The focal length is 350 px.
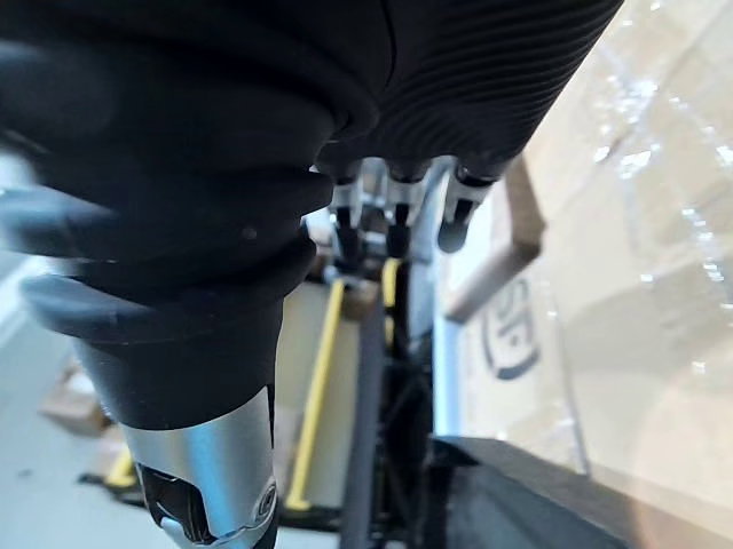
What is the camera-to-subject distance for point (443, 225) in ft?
0.510

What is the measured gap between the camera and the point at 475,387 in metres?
0.351

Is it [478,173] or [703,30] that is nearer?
[478,173]

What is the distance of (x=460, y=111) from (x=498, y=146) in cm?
2.1

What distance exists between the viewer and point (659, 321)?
156 millimetres

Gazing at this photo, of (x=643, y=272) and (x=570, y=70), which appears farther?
(x=643, y=272)

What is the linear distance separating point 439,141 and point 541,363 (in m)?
0.201

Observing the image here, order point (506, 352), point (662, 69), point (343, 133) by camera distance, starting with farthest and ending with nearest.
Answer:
point (506, 352)
point (662, 69)
point (343, 133)

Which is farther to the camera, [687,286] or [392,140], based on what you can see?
[687,286]

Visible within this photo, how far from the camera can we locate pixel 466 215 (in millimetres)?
145

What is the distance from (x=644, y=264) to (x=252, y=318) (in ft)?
0.623

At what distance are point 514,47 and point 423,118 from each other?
0.025 meters

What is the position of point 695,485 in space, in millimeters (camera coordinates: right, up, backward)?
(126, -74, -128)

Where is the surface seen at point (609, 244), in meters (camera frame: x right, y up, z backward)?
(0.139, 0.024, -0.194)

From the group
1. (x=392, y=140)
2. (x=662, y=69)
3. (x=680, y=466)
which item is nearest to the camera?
(x=392, y=140)

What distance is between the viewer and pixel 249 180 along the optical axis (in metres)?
0.053

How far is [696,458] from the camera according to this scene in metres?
0.130

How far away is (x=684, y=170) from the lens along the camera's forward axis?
157 millimetres

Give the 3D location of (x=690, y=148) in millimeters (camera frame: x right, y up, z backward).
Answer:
(149, 64, -156)

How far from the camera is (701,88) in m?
0.156

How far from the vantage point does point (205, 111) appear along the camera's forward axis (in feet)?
0.145

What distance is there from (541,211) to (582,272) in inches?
3.06

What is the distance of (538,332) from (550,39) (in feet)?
0.719
